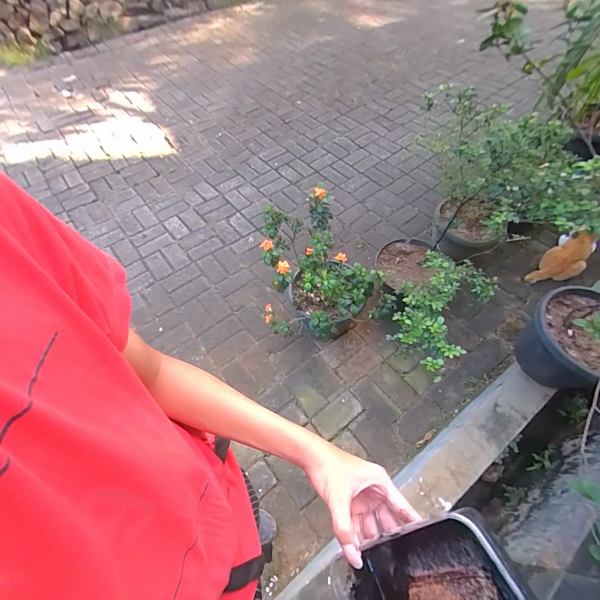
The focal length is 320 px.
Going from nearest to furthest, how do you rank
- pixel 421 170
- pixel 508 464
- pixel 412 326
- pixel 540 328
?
pixel 412 326
pixel 540 328
pixel 508 464
pixel 421 170

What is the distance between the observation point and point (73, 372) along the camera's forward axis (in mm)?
212

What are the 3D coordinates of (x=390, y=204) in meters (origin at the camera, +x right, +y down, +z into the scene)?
(0.590, -0.626, 2.062)

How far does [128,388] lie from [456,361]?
1.432m

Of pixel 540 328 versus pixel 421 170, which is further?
pixel 421 170

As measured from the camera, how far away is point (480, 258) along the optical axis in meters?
1.783

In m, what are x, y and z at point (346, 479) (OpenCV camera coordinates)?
(0.049, 0.190, 0.333)

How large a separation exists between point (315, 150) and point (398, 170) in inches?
24.29

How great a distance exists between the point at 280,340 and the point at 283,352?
64mm

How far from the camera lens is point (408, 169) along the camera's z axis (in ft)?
7.151

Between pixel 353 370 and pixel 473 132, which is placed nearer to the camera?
pixel 473 132

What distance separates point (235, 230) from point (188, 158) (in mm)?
811

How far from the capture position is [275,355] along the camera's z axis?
57.65 inches

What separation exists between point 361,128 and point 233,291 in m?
1.782

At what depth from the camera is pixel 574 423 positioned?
4.724 ft

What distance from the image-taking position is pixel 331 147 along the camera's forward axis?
2.368 meters

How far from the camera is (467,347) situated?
145.2 centimetres

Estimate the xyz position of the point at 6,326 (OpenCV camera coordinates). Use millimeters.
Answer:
(-163, 15, 176)

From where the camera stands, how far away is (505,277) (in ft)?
5.461

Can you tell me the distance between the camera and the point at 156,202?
2.054m

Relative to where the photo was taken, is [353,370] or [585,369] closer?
[585,369]

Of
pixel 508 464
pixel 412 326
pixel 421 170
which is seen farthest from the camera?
pixel 421 170

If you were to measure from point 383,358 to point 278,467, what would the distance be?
635 millimetres
